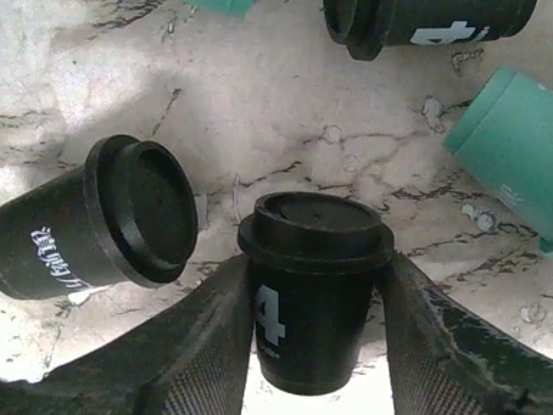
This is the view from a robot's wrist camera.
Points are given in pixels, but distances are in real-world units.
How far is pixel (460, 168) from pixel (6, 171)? approximately 12.1cm
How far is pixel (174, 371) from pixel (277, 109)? approximately 8.8cm
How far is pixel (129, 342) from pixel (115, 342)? approximately 0.3cm
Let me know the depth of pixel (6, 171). approximately 15.6cm
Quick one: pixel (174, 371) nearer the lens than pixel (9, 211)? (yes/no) yes
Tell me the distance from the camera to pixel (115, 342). approximately 9.1cm
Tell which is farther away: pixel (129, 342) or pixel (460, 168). pixel (460, 168)
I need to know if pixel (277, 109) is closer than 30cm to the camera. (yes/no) yes
